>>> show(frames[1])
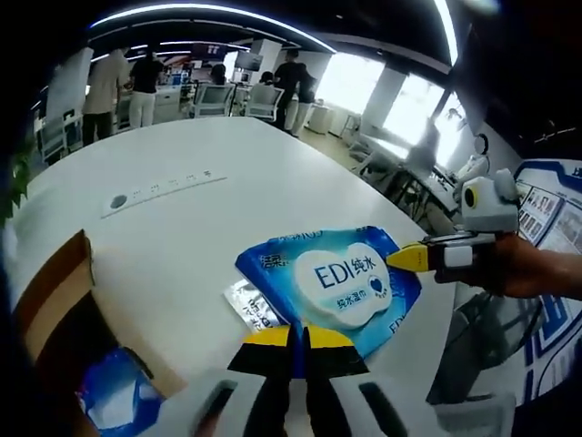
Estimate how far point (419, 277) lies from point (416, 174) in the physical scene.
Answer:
Roughly 48.3 cm
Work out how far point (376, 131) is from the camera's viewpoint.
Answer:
Roughly 332.7 cm
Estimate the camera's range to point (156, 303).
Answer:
Roughly 17.1 cm
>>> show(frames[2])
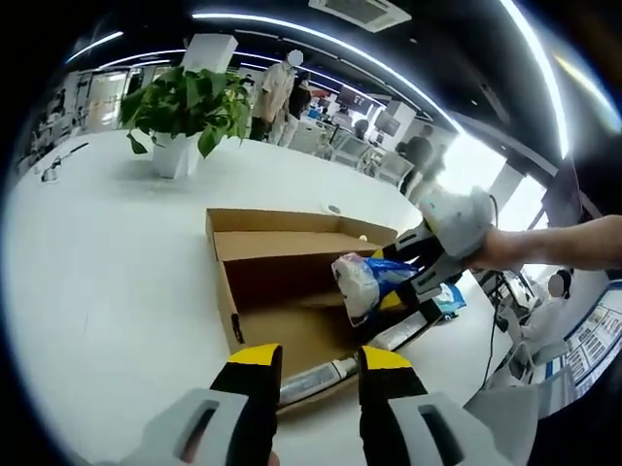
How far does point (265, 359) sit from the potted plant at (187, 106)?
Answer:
Roughly 45.5 cm
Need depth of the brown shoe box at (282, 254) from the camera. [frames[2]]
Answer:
Roughly 23.6 cm
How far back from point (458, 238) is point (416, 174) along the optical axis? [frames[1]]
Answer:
Roughly 46.1 cm
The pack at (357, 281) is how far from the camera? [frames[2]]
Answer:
Roughly 24.6 cm
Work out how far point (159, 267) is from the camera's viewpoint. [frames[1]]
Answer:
Roughly 20.4 cm
